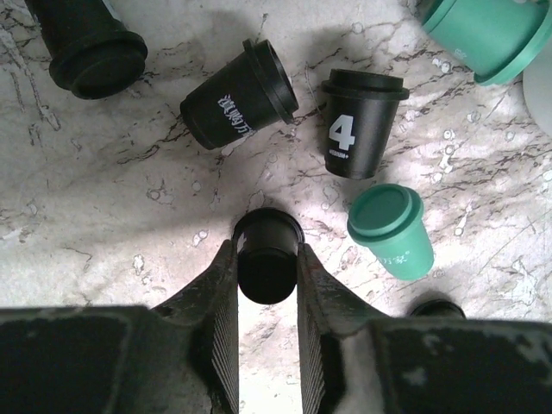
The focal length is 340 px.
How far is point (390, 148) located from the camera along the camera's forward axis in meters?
0.17

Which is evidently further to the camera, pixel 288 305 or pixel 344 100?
pixel 288 305

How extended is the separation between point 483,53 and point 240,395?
220mm

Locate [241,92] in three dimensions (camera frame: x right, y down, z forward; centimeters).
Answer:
(-1.3, -4.4, 12.7)

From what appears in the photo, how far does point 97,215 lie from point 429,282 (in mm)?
184

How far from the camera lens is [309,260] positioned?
11.8 cm

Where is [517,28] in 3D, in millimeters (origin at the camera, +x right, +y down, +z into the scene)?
(94, -70, 129)

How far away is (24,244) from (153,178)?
7.3cm

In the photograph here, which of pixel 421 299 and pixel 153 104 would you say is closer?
pixel 153 104

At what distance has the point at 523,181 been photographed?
0.18m

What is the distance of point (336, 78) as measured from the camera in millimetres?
134

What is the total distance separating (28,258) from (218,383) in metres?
0.15

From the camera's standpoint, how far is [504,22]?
0.427ft

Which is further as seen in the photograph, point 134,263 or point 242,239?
point 134,263

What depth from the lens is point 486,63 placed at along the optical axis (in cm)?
14.1

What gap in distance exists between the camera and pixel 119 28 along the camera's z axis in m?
0.12

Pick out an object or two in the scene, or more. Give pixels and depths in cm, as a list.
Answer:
- black capsule (267,276): 13.5 cm

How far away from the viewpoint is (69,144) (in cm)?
15.4
